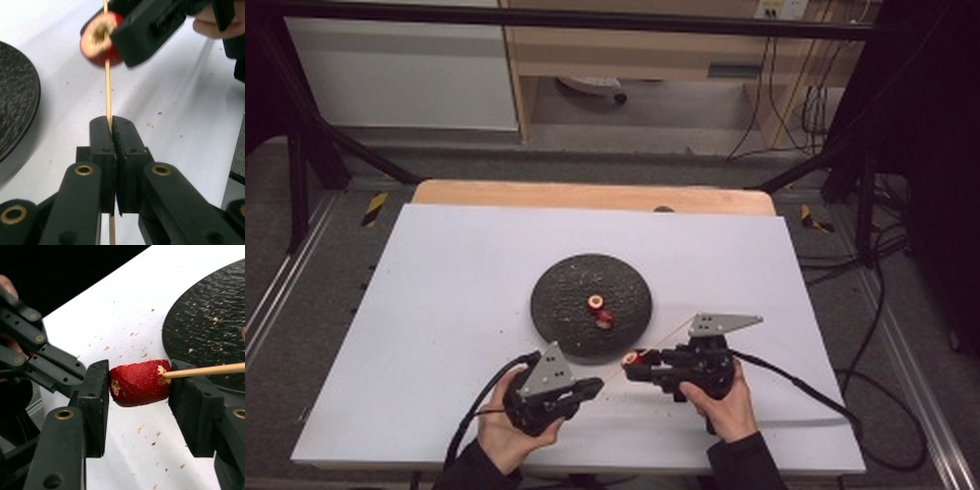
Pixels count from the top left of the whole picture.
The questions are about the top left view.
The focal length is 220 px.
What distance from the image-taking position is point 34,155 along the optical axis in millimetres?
182

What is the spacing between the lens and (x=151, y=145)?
0.21 metres

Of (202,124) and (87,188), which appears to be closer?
(87,188)

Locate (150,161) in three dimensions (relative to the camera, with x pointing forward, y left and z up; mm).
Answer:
(75, -9, -13)

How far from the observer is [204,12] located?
183 mm

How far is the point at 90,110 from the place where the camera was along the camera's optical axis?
0.22m

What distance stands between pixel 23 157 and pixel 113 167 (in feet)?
0.43

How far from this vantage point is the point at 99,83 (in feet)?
0.82

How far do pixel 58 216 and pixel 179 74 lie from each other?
0.845ft

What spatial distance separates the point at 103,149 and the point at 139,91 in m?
0.18

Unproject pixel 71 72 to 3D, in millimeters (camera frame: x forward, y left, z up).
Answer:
(255, 61, 58)

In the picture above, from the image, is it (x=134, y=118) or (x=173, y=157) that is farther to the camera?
(x=134, y=118)

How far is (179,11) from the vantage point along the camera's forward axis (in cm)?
12.5

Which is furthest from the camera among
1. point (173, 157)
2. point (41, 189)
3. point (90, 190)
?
point (173, 157)

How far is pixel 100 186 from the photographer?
6.3 cm

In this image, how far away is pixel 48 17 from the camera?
0.33m

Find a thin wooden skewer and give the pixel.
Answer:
(107, 87)

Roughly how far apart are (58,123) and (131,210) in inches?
5.86
